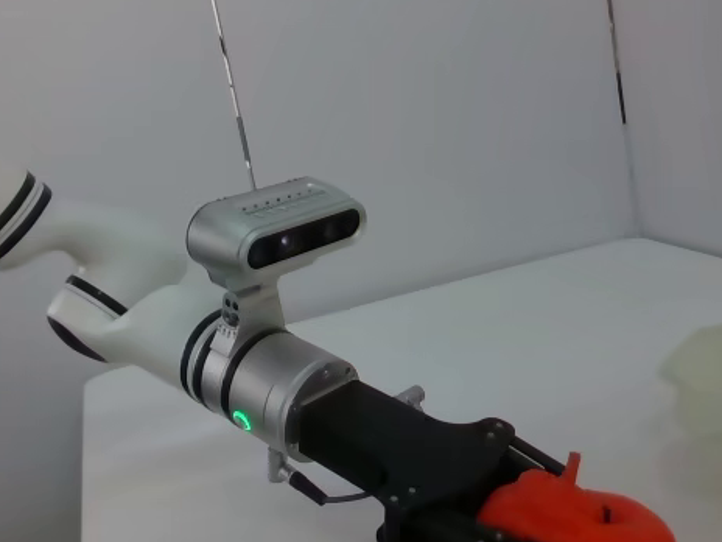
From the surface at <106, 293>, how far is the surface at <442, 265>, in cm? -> approximately 49.5 centimeters
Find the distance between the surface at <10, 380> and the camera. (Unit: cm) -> approximately 88.1 centimeters
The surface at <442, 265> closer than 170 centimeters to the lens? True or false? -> true
